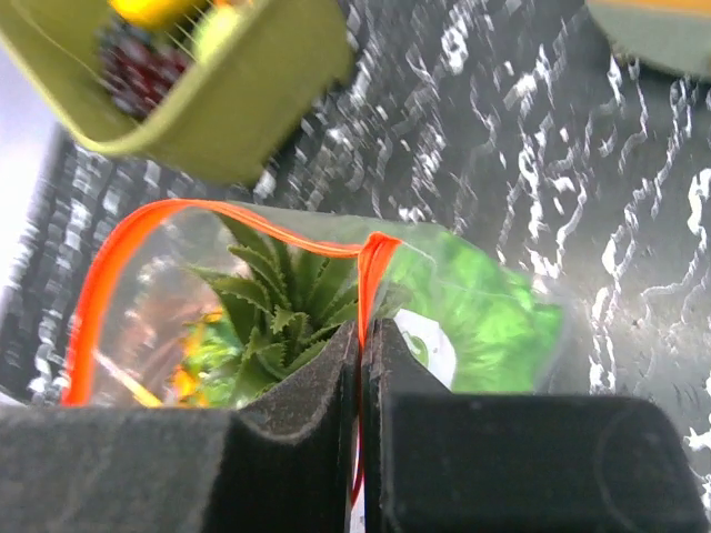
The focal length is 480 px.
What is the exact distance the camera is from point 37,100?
72.2 cm

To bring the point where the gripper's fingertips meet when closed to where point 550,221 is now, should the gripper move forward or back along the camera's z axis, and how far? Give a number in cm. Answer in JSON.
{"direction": "forward", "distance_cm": 27.3}

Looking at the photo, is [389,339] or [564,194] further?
[564,194]

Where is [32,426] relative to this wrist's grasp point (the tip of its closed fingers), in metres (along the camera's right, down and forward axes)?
(-0.025, -0.008, -0.115)

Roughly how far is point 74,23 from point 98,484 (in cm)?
73.3

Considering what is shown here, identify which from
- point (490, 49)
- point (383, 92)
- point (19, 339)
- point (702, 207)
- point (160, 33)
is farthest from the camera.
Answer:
point (19, 339)

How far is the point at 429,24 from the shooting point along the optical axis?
50.5cm

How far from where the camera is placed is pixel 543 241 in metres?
0.42

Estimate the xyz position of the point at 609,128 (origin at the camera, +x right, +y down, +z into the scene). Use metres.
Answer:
(0.227, -0.124, 0.414)

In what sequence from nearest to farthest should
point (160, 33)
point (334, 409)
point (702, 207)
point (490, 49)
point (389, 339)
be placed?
point (334, 409)
point (389, 339)
point (702, 207)
point (490, 49)
point (160, 33)

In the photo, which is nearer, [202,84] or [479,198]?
[202,84]

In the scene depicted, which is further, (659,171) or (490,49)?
(490,49)

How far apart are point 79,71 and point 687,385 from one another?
709 mm

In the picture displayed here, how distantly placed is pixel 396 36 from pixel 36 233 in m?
0.56

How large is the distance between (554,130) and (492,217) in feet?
0.32

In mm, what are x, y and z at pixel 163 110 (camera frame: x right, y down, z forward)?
(-153, -125, 399)

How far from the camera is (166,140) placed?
42.5 cm

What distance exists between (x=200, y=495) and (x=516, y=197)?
1.451 ft

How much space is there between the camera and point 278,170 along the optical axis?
554 mm

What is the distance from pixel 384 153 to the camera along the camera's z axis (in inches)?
19.75

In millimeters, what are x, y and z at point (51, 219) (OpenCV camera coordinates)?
(-421, -66, 700)

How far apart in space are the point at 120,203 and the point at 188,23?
241 millimetres

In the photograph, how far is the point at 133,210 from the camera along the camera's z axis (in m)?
0.64

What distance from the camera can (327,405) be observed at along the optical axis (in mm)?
81

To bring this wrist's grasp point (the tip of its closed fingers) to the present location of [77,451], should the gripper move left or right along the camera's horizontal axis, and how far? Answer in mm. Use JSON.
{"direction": "left", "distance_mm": 22}

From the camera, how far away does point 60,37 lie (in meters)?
0.60

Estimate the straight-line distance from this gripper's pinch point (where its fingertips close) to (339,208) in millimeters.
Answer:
374
